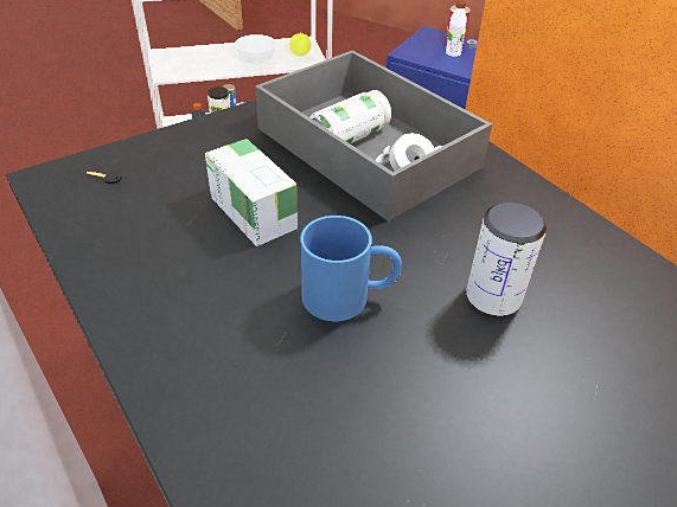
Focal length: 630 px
[request] How much farther off is pixel x=278, y=231 than pixel x=512, y=223?
(a) 37.4 cm (b) 15.0 cm (c) 23.7 cm (d) 58.9 cm
[reply] (b)
[request] Nearer to camera: the jar at pixel x=356, y=116, or the mug at pixel x=339, y=280?
(a) the mug (b) the jar
[reply] (a)
[request] Distance from camera: which is greater, the can at pixel x=505, y=257 or the box at pixel x=253, y=191?
(a) the box (b) the can
[reply] (a)
[request] Which is further into the scene, pixel x=43, y=296 or pixel x=388, y=81?
(a) pixel x=43, y=296 (b) pixel x=388, y=81
[reply] (a)
[request] depth check: pixel x=304, y=89 beyond pixel x=262, y=191?
(a) Yes (b) No
[reply] (a)
[request] How far away from the viewer does pixel x=626, y=410 sit?
(a) 63.7 cm (b) 103.2 cm
[reply] (a)
